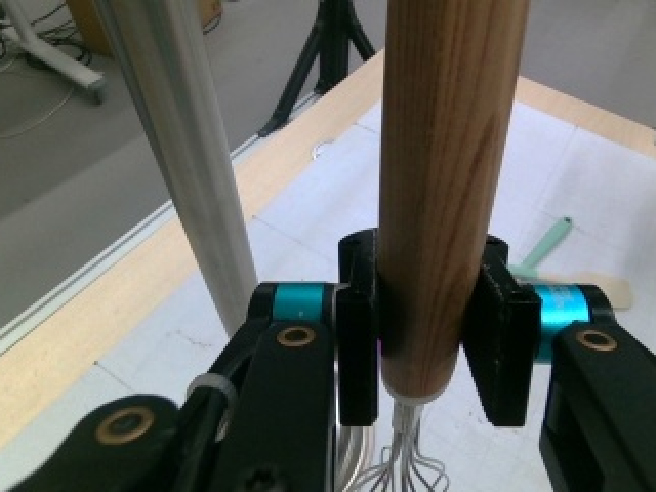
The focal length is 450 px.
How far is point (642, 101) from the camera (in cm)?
180.0
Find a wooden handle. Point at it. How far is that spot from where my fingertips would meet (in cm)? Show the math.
Where the fingertips would meet: pixel (413, 274), depth ≈ 11.4 cm
Wooden handle: pixel (456, 37), depth ≈ 6.1 cm
Forward = object depth - fingertip depth = 6.1 - 11.4 = -5.3 cm
Right of the fingertips ≈ 0.1 cm
Down from the fingertips ≈ -3.6 cm
Straight-line distance = √(forward² + right² + down²) = √((-5.3)² + 0.1² + (-3.6)²) = 6.4 cm
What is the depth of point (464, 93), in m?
0.065
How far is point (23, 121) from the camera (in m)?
1.423
